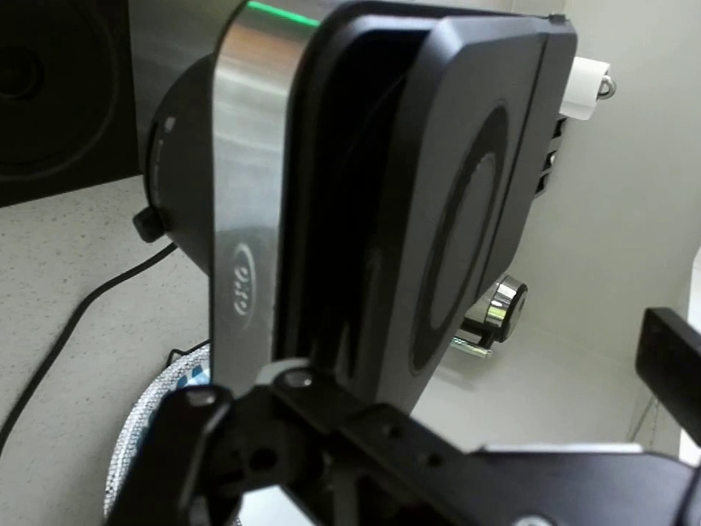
I'd like the distance from the camera to the chamber seen at column 304, row 168. (in centimetres) Number only.
=> 14.3
between the point at column 546, row 229 and the point at column 60, row 280 which is further from camera
=> point at column 546, row 229
Could you figure out which of the point at column 331, row 33 and the point at column 141, row 39 is farther away?
=> point at column 141, row 39
Is it the point at column 477, row 378 or the point at column 66, row 256 that's farther from the camera?
=> point at column 477, row 378
